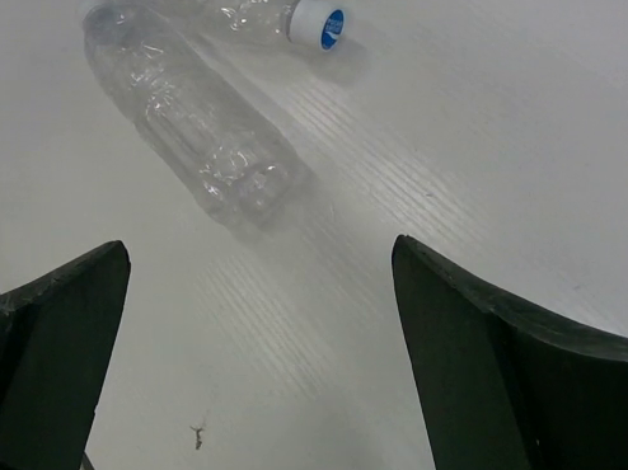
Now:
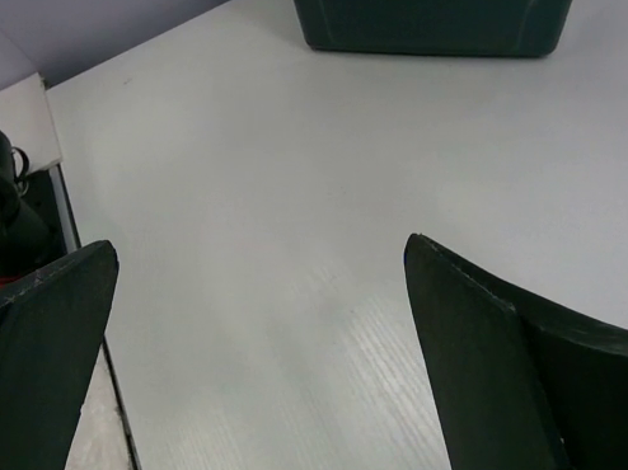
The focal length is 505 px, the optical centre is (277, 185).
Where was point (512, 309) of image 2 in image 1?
on the gripper
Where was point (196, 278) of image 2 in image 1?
[60, 197]
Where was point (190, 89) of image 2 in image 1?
out of view
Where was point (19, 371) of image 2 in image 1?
on the gripper
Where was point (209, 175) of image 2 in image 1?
[49, 74]
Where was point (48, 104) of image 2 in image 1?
out of view
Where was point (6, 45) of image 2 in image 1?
out of view
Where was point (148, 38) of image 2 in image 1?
out of view
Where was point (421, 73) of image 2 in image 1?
out of view
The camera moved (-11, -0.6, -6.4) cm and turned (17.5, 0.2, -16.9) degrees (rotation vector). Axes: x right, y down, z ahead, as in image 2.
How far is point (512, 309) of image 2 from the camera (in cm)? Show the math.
In image 1: it moves with the camera, so can't triangulate
Estimated depth ≈ 8.8 cm
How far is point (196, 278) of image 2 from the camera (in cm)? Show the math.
In image 1: (60, 197)
Lens distortion: small
With the camera's turn undone = (60, 197) rotated by (-17.5, -0.2, 16.9) degrees = (33, 287)
Disparity in x = 33 − 196 = -163 px
Pixels from centre = 33 − 277 = -244 px
Depth = (focal length × move right − pixels from centre × move ahead) / disparity = (505 × (-11) − (-244) × (-6.4)) / (-163) = (-5555 − 1561.6) / (-163) = -7116.6 / (-163) = 43.7 cm
